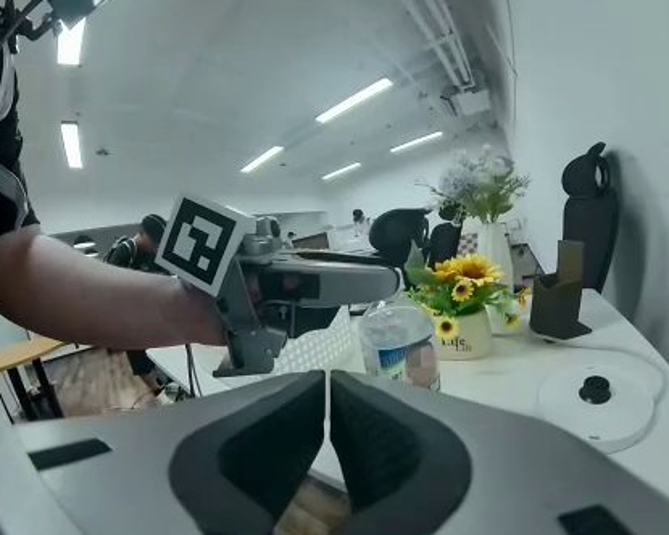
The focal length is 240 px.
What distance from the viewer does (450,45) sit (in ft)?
6.03

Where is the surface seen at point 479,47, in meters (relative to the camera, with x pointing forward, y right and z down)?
(2.399, 2.115, -3.092)

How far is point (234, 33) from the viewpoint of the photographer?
6.648 ft

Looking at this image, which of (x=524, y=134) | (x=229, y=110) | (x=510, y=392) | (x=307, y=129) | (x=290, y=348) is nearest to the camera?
(x=510, y=392)

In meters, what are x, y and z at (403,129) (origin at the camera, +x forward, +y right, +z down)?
(5.342, 1.731, -3.369)

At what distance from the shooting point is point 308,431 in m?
0.09

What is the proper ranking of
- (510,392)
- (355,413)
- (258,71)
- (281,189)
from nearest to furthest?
(355,413) < (510,392) < (258,71) < (281,189)

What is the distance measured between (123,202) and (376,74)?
518.7 cm

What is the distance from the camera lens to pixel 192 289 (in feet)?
0.66

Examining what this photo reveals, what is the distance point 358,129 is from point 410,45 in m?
2.69

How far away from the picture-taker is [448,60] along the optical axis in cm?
215.8

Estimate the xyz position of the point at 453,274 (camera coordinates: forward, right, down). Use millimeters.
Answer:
(365, 189, 13)

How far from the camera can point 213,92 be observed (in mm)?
2990

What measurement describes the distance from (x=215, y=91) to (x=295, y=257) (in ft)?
13.95

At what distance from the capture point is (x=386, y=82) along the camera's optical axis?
8.305 ft

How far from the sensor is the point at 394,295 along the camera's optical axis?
8.06 inches

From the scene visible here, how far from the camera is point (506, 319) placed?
0.36m

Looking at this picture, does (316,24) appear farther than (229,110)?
No

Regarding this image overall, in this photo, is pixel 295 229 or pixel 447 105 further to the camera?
pixel 295 229

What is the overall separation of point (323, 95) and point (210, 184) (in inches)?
123.37

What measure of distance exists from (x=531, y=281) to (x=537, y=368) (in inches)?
138.48

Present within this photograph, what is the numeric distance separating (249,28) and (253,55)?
486 mm

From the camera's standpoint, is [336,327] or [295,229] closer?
[336,327]
